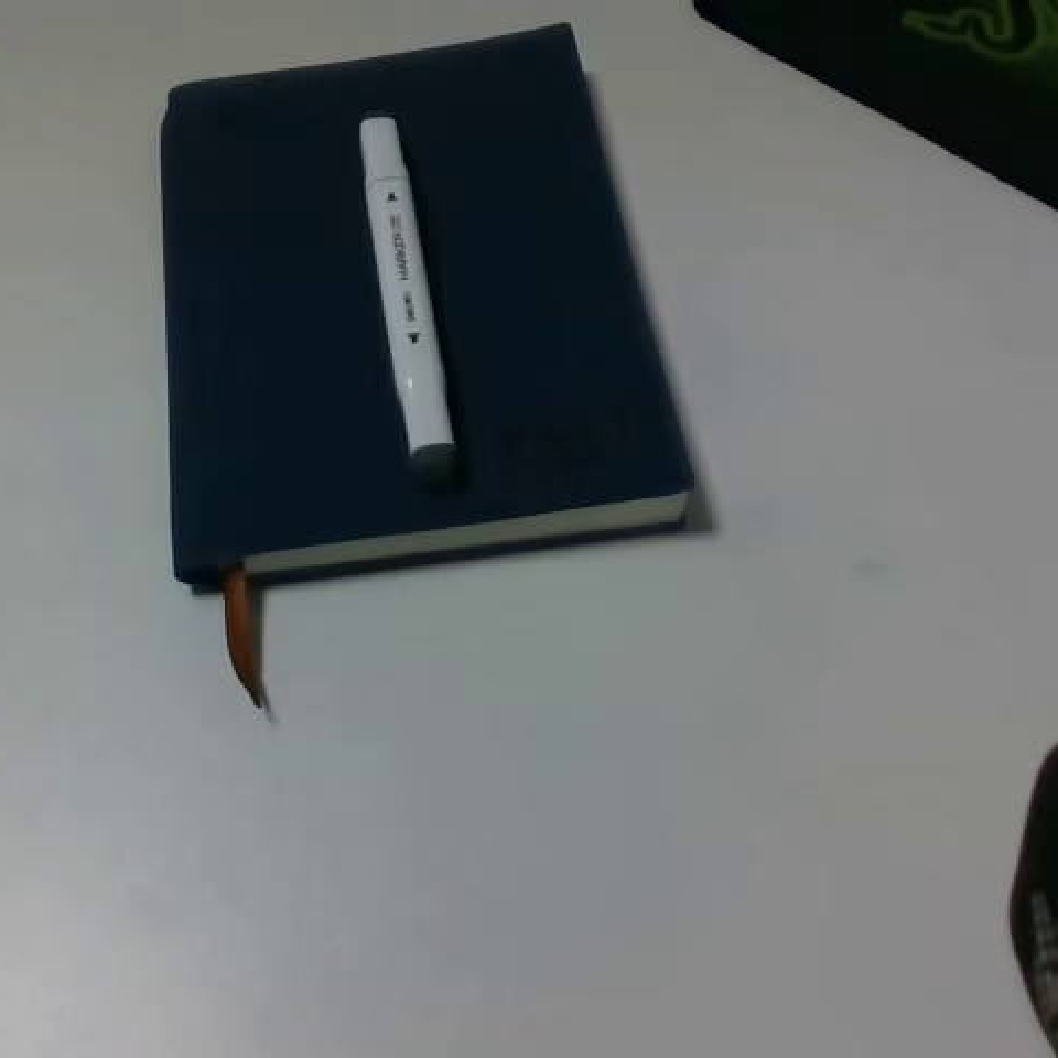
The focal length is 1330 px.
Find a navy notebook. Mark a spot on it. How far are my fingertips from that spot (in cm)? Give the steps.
Where the fingertips would meet: at (442, 863), depth ≈ 12.4 cm
Navy notebook: at (294, 483), depth ≈ 40.2 cm
Forward = object depth - fingertip depth = 40.2 - 12.4 = 27.8 cm
Right of the fingertips ≈ -3.7 cm
Down from the fingertips ≈ -4.6 cm
Straight-line distance = sqrt(forward^2 + right^2 + down^2) = sqrt(27.8^2 + (-3.7)^2 + (-4.6)^2) = 28.4 cm
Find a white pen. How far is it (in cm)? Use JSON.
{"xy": [411, 331], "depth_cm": 41.2}
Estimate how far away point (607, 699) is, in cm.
37.7
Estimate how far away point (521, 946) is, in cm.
34.2
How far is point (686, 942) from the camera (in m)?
0.340
